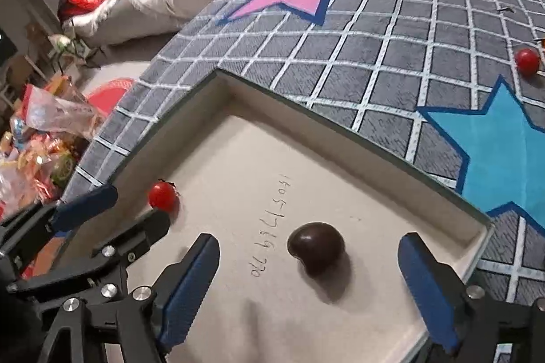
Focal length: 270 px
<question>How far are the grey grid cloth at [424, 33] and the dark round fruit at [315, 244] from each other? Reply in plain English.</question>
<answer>Straight line: 20.7 cm.</answer>
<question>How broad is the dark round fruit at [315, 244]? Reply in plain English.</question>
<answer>Best guess: 2.3 cm.</answer>
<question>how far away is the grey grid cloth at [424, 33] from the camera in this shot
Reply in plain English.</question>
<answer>Close to 21.2 cm.</answer>
